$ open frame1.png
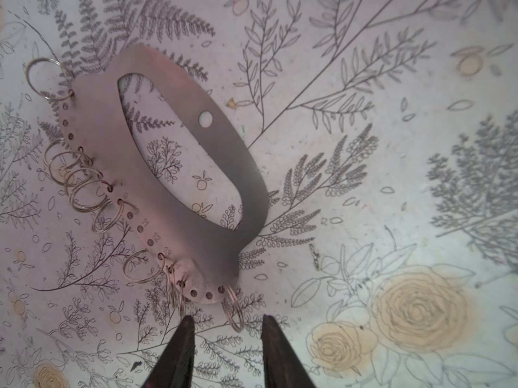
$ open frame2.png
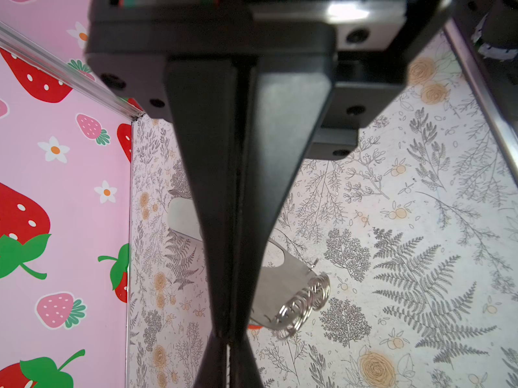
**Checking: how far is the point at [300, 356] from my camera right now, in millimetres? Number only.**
333

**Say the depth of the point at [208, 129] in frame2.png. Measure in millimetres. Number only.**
59

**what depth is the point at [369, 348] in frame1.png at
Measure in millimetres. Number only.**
115

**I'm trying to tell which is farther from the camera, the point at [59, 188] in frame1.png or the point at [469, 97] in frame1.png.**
point at [59, 188] in frame1.png

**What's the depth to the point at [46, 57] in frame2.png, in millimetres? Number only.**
480

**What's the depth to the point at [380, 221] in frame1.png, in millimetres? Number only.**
110

